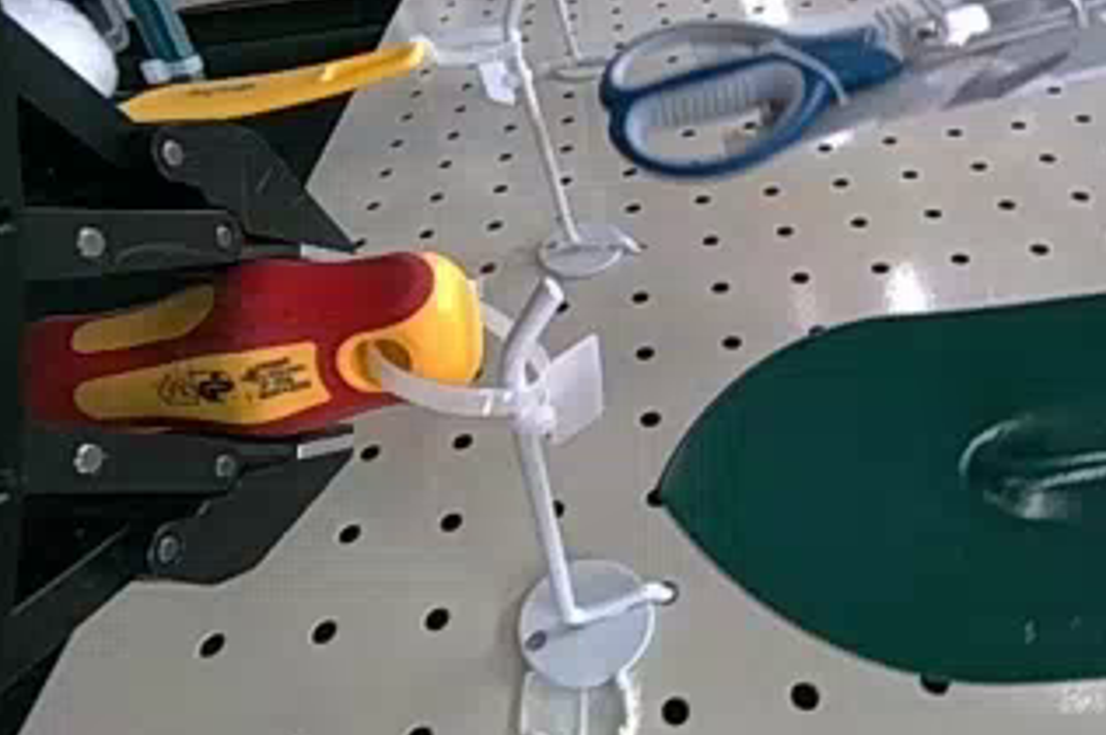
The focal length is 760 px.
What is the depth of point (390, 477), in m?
0.227
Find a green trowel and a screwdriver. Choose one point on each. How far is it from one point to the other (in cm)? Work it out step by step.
Green trowel: pixel (1027, 491), depth ≈ 11.4 cm
Screwdriver: pixel (281, 348), depth ≈ 11.9 cm
Difference in the image plane ≈ 11.7 cm
Depth difference = 11.9 - 11.4 = 0.5 cm
Distance = √(difference in the image plane² + depth difference²) = √(11.7² + 0.5²) = 11.7 cm
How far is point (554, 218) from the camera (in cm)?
31.9
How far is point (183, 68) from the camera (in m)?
0.285
